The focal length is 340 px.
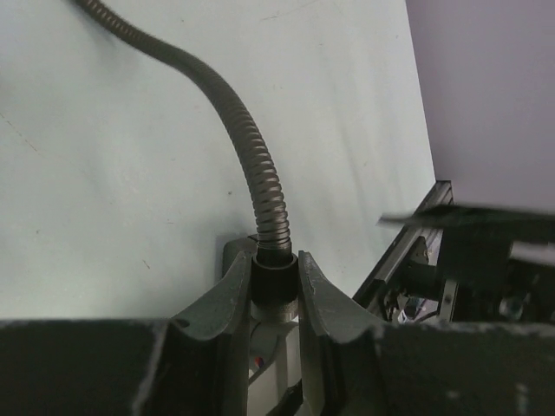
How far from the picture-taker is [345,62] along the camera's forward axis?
18.88 inches

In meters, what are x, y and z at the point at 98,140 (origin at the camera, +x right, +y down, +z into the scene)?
(-0.134, -0.052, 0.248)

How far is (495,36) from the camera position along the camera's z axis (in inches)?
24.46

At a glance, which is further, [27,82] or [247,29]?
[247,29]

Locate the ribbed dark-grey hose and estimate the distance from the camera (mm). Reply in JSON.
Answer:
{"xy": [261, 172], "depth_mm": 143}

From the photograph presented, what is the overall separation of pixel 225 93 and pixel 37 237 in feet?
0.53

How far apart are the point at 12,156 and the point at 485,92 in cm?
77.2

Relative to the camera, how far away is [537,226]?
0.706 feet

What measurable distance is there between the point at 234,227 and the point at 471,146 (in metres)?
0.64

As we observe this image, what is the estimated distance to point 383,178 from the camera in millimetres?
576

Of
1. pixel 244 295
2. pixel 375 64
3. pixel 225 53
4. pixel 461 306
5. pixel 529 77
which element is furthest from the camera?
pixel 529 77

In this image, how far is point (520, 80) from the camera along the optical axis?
633 mm

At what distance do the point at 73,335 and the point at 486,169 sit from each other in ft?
2.86

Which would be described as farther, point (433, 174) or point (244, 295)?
point (433, 174)

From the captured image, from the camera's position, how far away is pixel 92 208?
24.6cm

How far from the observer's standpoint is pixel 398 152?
61.6 cm

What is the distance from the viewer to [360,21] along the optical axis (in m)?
0.51

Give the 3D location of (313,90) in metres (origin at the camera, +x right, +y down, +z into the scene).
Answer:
(0.042, -0.152, 0.429)
